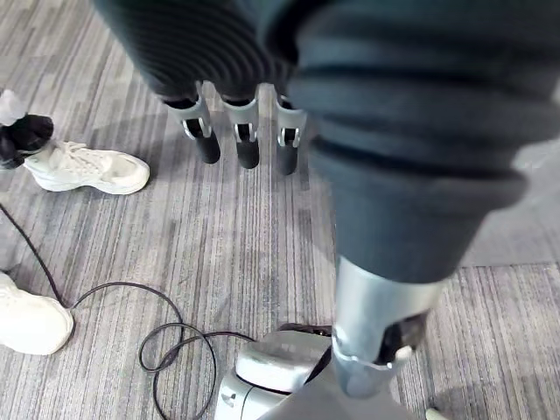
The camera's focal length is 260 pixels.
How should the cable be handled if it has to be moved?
Lift it gently and undo the loops without yanking, so that it doesn't pull on whatever it may be connected to.
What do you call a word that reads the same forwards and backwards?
It is called a palindrome.
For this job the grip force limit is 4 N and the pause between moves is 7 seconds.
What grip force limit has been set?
The grip force limit is 4 N.
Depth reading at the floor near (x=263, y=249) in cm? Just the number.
57.1
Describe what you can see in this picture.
A black and silver robotic hand hangs over a grey striped carpet, with a person's white shoes, a loose black cable and a silver and black device below it.
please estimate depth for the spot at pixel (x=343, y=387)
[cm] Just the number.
14.3
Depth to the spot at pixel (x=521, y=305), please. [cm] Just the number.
51.5
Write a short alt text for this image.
Robot wrist view of dark mechanical fingers above a grey carpeted floor.
